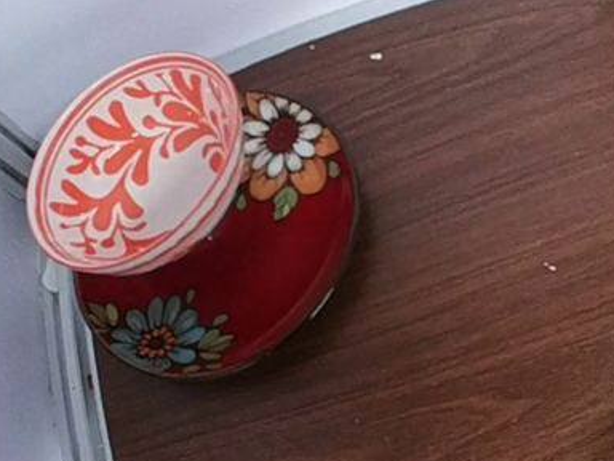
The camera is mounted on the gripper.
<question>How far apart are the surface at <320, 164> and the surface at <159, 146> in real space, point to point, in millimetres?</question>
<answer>approx 89 millimetres</answer>
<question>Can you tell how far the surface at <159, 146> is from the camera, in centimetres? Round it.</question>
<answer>I'd say 28 centimetres.</answer>
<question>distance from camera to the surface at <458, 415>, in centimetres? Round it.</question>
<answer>Roughly 21 centimetres from the viewpoint.</answer>
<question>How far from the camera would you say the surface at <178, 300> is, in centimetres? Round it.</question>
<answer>The surface at <178, 300> sits about 26 centimetres away.</answer>
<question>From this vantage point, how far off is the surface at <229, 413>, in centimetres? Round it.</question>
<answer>Its depth is about 24 centimetres.</answer>
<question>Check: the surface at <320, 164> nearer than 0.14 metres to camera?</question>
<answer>no</answer>
